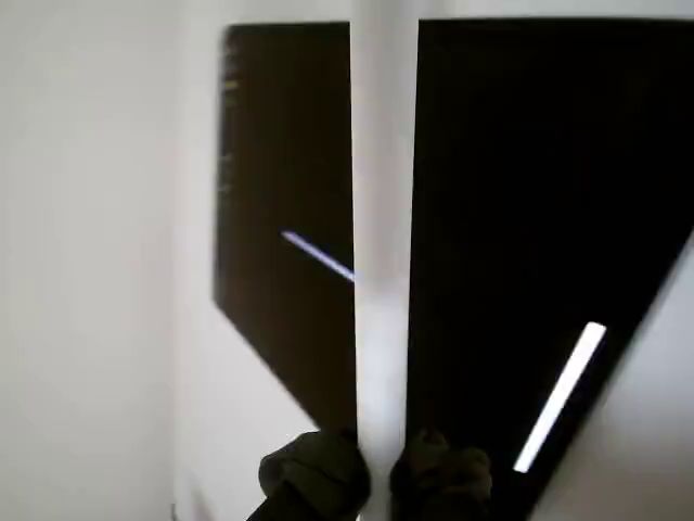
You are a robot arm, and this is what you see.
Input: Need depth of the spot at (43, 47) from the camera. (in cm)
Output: 32.6 cm.
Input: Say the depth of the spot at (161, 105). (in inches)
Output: 15.2 in.
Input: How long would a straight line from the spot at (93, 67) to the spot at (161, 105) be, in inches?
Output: 2.5 in.
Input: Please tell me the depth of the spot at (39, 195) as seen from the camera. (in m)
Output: 0.378 m.
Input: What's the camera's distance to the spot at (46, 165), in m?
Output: 0.369 m.
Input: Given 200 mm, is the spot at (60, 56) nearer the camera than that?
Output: Nope.
